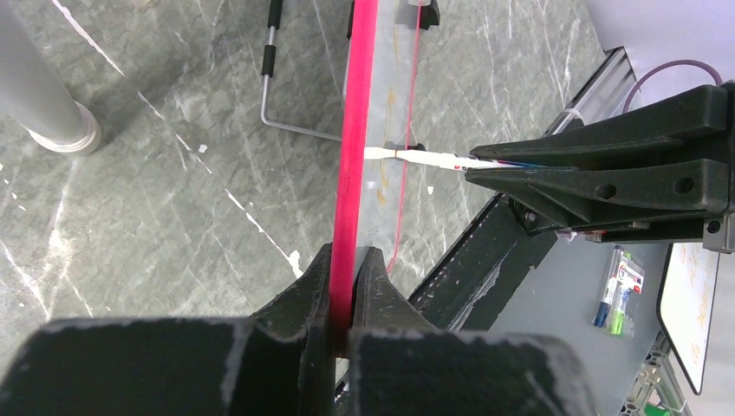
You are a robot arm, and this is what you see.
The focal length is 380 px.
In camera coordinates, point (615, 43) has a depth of 625 millimeters.
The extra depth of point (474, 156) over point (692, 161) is 78 millimeters.
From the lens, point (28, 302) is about 257 millimeters away.
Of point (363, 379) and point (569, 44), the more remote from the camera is point (569, 44).
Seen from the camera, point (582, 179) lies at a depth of 201 millimeters.
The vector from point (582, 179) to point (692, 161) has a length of 47 millimeters.
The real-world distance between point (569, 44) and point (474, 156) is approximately 453 millimeters.
